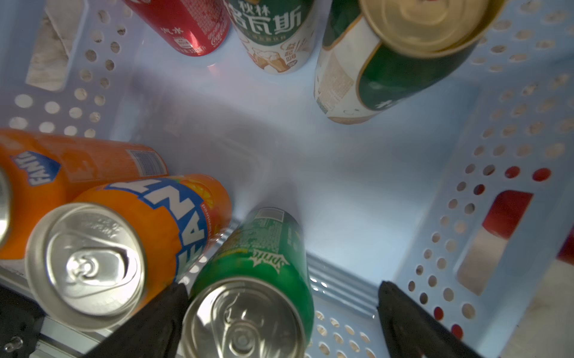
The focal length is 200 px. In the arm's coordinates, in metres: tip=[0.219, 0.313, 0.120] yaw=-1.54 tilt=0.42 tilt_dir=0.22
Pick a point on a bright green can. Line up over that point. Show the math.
Bright green can: at (251, 263)
Where the gripper would land: (284, 292)
Offset right in the picture ~ -0.014 m
Offset up in the picture ~ 0.016 m
Picture right, in the arm's axes = (cos(yaw), sin(yaw)) = (cos(-1.54), sin(-1.54)) = (0.031, -1.000)
Picture up, in the arm's axes = (-sin(yaw), cos(yaw)) = (1.000, 0.031)
Move = offset right * picture right + offset up * picture up = -0.014 * (0.031, -1.000) + 0.016 * (1.000, 0.031) = (0.016, 0.014) m
Goal = tip + move = (0.219, 0.313) + (0.016, 0.014) = (0.235, 0.327) m
Length of the move = sqrt(0.016**2 + 0.014**2) = 0.021 m
Lined up before moving (within 0.02 m)? 0.021 >= 0.02, so no
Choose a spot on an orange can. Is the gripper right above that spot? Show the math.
Orange can: at (139, 223)
Where the gripper would land: (284, 292)
Offset right in the picture ~ -0.064 m
Offset up in the picture ~ 0.031 m
Picture right, in the arm's axes = (cos(yaw), sin(yaw)) = (cos(-1.54), sin(-1.54)) = (0.031, -1.000)
Picture up, in the arm's axes = (-sin(yaw), cos(yaw)) = (1.000, 0.031)
Move = offset right * picture right + offset up * picture up = -0.064 * (0.031, -1.000) + 0.031 * (1.000, 0.031) = (0.029, 0.065) m
Goal = tip + move = (0.219, 0.313) + (0.029, 0.065) = (0.248, 0.378) m
Length of the move = sqrt(0.029**2 + 0.065**2) = 0.071 m
Lined up (within 0.02 m)? 0.071 >= 0.02, so no
